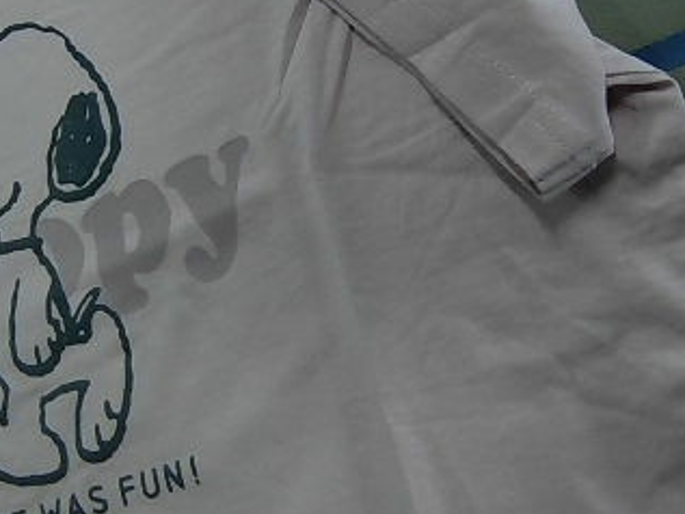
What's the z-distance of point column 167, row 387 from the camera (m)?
0.354 m

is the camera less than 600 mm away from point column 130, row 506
Yes

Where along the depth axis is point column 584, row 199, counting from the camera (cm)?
30.2 cm

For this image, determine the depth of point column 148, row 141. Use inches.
14.3 in

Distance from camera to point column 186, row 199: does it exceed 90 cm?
No

